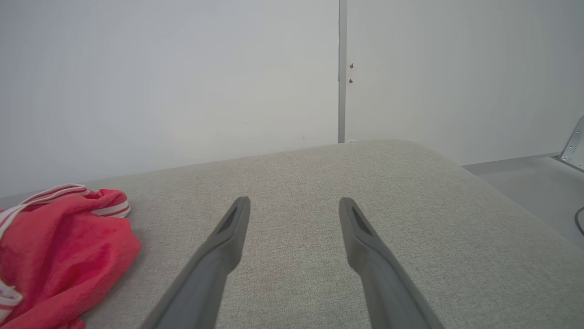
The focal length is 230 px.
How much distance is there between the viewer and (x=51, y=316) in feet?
0.516

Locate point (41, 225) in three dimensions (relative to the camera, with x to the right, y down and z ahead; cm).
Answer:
(-20.9, 5.2, 18.2)

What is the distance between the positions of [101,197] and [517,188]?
47.27 inches

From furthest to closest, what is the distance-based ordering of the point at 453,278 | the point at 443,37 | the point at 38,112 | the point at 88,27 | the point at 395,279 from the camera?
the point at 443,37 > the point at 38,112 > the point at 88,27 > the point at 453,278 > the point at 395,279

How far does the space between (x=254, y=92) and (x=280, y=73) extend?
7.7cm

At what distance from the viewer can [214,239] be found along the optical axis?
0.083 m

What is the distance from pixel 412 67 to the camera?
644mm

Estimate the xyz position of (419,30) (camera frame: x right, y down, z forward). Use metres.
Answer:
(0.344, -0.358, 0.605)

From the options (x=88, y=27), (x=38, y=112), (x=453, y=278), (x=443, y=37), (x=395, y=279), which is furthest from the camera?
(x=443, y=37)

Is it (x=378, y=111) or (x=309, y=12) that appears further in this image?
(x=378, y=111)

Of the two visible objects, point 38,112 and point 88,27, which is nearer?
point 88,27

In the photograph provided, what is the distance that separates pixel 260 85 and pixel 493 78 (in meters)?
0.718

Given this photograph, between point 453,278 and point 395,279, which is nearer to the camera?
point 395,279

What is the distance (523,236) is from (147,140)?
699 millimetres

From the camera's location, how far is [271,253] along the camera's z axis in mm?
226

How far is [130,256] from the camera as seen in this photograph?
0.215 meters

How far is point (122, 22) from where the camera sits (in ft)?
1.468

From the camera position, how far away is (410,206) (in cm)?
27.1

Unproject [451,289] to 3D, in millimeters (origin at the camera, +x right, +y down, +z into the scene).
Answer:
(131, 103, 183)

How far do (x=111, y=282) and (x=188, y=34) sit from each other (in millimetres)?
476

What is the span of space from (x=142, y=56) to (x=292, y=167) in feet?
1.353

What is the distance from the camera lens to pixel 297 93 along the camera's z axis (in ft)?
1.870

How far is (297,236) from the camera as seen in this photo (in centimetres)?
24.2
